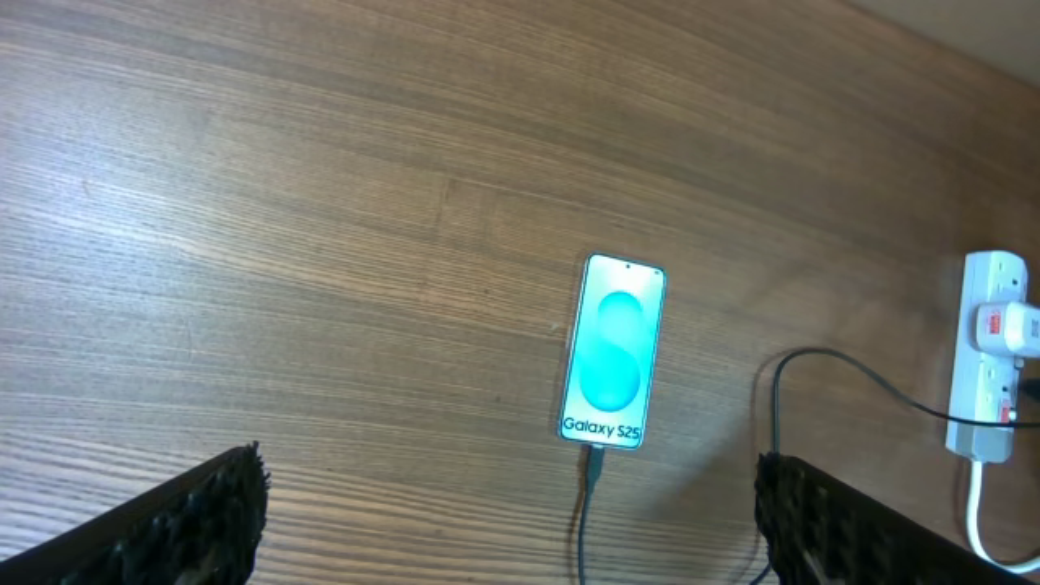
Turn this photo 90° to the right: does the phone at (608, 382) end up above or below the power strip at (983, 392)?
Options: below | above
above
Would moving the phone at (608, 382) rightward in the camera view bring it horizontally closer to the power strip at (983, 392)?
Options: no | yes
yes
